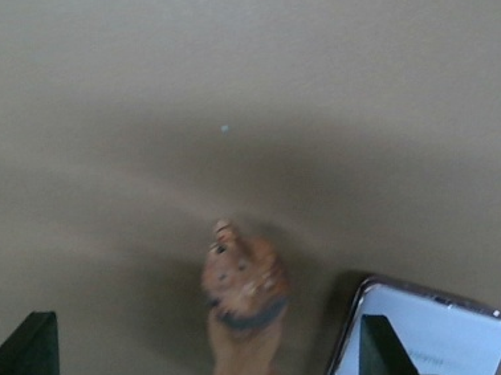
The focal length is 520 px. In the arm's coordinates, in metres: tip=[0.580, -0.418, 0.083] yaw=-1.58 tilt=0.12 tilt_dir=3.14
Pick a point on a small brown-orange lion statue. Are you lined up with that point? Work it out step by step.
Small brown-orange lion statue: at (244, 323)
Where the gripper would land: (213, 296)
Offset right in the image ≈ 0.011 m
Offset up in the image ≈ -0.009 m
Image right, in the arm's axes = (cos(yaw), sin(yaw)) = (cos(-1.58), sin(-1.58)) = (-0.009, -1.000)
Image up, in the arm's axes = (-sin(yaw), cos(yaw)) = (1.000, -0.009)
Move = offset right · image right + offset up · image up = 0.011 · (-0.009, -1.000) + (-0.009) · (1.000, -0.009) = (-0.009, -0.011) m
Goal = tip + move = (0.580, -0.418) + (-0.009, -0.011) = (0.571, -0.429) m
Distance to move = √((-0.009)² + (-0.011)²) = 0.014 m
Lined up (within 0.02 m)? 0.014 < 0.02, so yes
